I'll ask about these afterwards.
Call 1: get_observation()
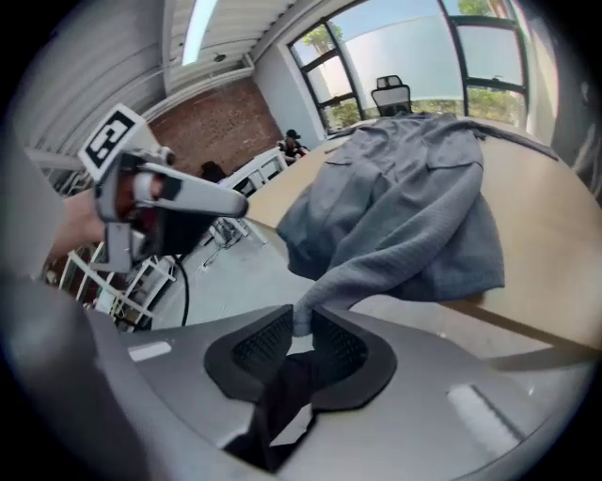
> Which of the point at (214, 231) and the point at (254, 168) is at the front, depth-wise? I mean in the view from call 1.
point at (254, 168)
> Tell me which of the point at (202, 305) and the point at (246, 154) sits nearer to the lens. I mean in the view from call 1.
point at (202, 305)
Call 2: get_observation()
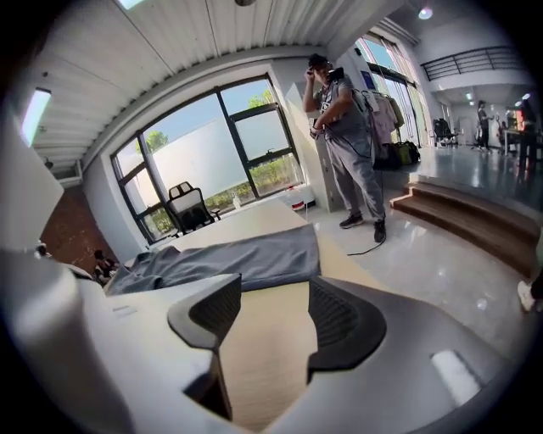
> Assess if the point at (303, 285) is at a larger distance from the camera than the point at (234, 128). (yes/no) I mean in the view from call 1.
no
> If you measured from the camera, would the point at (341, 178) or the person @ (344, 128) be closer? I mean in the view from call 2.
person @ (344, 128)
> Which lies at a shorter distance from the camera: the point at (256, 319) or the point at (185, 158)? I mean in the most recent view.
point at (256, 319)
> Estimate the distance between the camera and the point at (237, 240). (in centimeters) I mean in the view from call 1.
197
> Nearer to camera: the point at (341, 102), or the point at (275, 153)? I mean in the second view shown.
point at (341, 102)
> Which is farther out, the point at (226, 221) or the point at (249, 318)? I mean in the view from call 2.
point at (226, 221)
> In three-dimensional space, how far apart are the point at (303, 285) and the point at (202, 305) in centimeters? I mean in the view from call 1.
128
